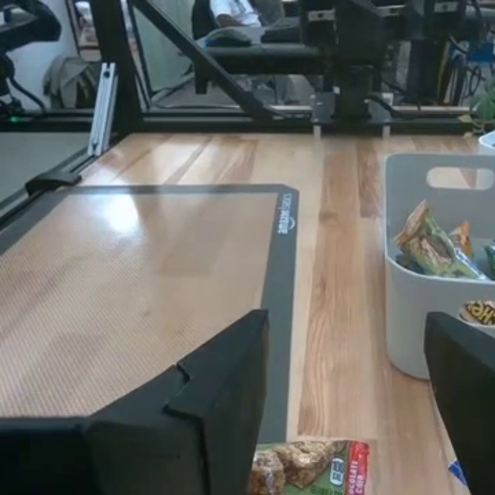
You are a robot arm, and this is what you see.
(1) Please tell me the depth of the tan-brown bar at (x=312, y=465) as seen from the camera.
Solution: Estimated at 20.5 centimetres.
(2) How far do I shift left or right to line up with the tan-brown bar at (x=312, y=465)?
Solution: 0.8 centimetres to the left, roughly.
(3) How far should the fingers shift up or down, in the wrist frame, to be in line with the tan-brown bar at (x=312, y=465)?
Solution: Target offset 10.9 centimetres down.
